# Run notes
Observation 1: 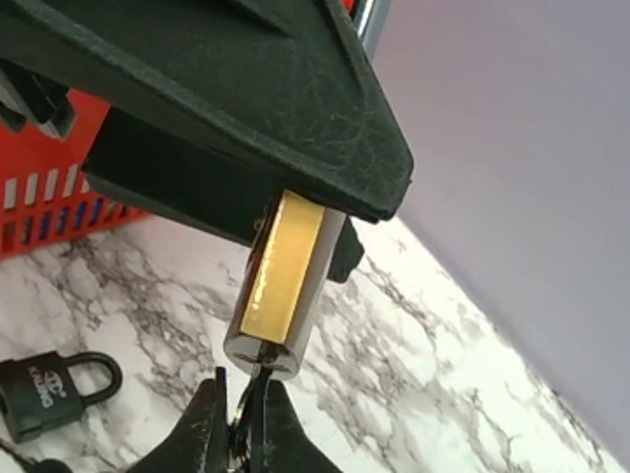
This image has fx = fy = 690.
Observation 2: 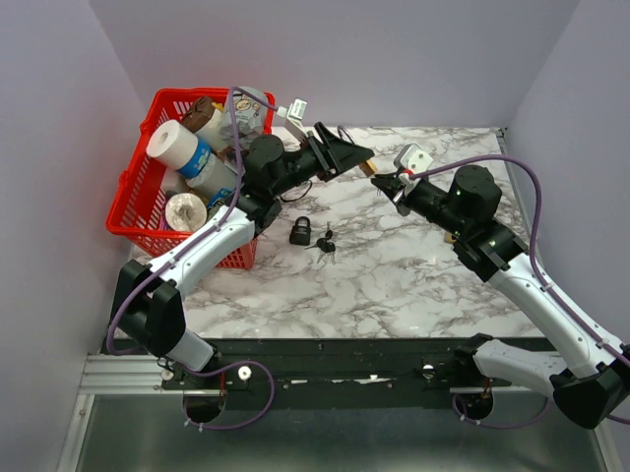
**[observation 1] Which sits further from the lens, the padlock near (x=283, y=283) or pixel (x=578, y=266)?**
pixel (x=578, y=266)

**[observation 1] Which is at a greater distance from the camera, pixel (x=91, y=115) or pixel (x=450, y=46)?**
pixel (x=450, y=46)

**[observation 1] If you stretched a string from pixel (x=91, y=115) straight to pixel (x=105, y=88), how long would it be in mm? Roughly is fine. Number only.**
344

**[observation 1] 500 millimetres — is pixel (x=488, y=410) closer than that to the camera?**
No

